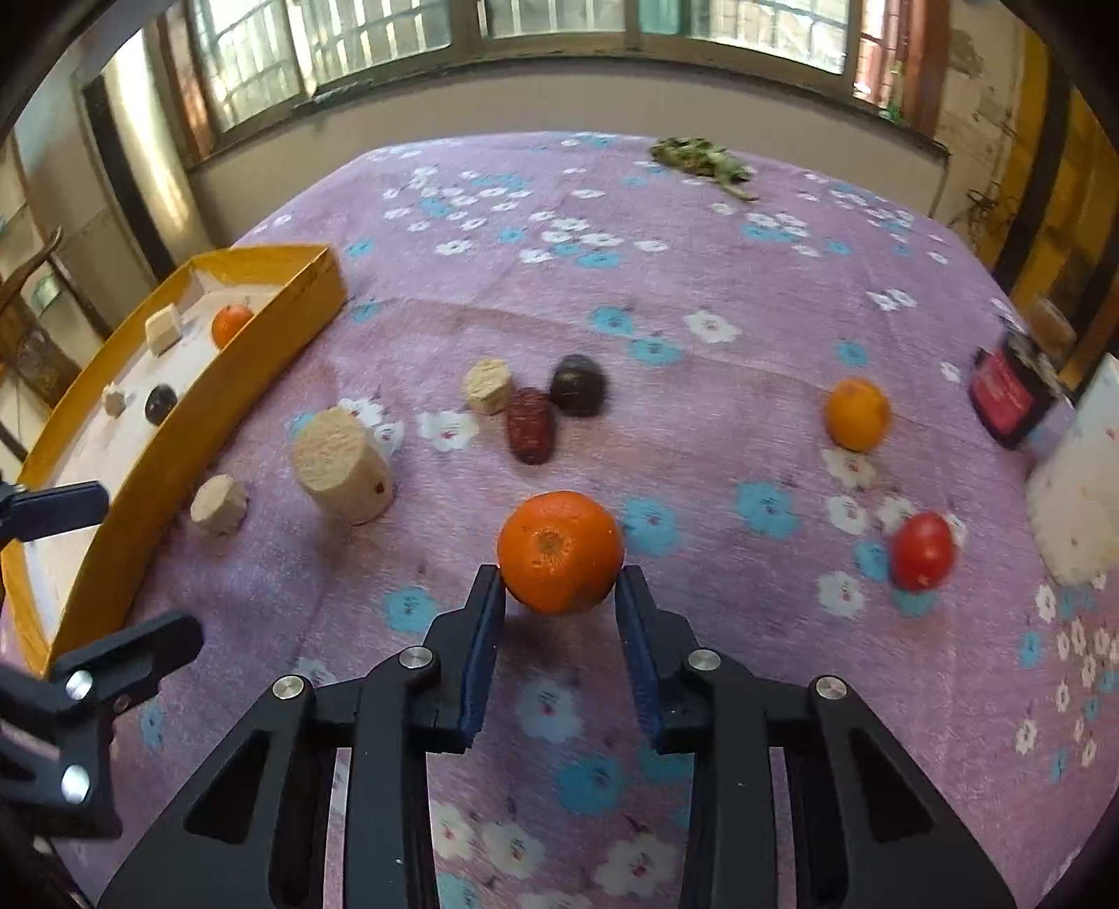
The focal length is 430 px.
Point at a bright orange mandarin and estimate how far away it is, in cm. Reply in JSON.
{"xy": [561, 550], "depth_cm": 10.8}
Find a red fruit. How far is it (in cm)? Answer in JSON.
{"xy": [922, 535], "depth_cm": 11.0}
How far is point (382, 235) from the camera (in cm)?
29.7
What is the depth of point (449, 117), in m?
0.907
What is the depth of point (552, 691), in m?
0.115
